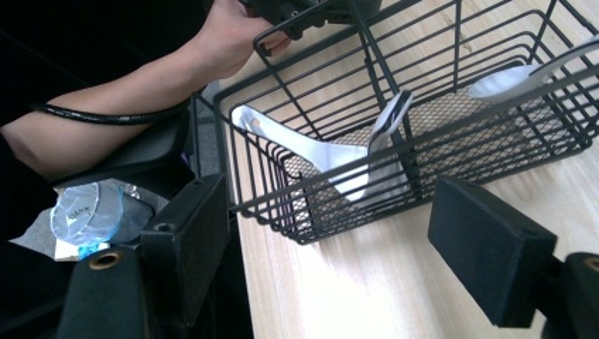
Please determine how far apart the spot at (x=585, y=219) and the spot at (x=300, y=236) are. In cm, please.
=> 19.1 cm.
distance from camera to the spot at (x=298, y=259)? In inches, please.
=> 10.5 in.
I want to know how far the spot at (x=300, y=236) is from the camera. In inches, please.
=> 9.2 in.
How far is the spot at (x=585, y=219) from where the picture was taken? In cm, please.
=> 19.9 cm.
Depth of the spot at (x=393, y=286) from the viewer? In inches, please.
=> 9.1 in.
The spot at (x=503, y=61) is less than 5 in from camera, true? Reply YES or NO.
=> NO.
